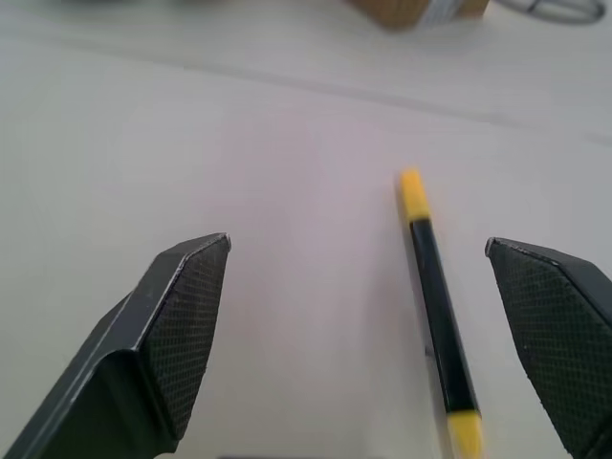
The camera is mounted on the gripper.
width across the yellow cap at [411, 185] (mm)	12
